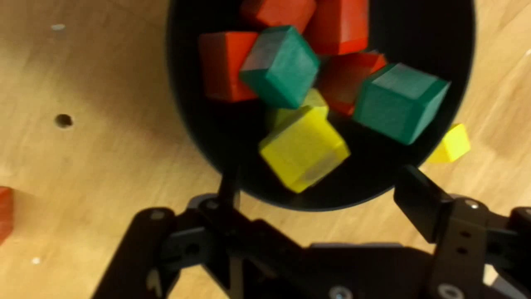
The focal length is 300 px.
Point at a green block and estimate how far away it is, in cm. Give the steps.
Location: (403, 92)
Edge pixels: (363, 83), (433, 116)
Apparent span = √((433 − 363)² + (116 − 83)²) = 77 px
Physical span ≈ 4.5 cm
Depth = focal length × physical span / apparent span = 300 × 4.5 / 77 = 17.5 cm
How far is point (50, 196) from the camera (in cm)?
20.2
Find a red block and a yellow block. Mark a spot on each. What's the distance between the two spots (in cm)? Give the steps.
Red block: pixel (225, 47), depth ≈ 16.0 cm
Yellow block: pixel (303, 148), depth ≈ 17.0 cm
Difference in the image plane ≈ 6.8 cm
Depth difference = 17.0 − 16.0 = 1.0 cm
Distance = √(difference in the image plane² + depth difference²) = √(6.8² + 1.0²) = 6.9 cm
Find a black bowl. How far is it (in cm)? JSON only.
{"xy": [423, 30], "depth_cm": 20.2}
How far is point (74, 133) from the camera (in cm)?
19.4
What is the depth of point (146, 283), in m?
0.078
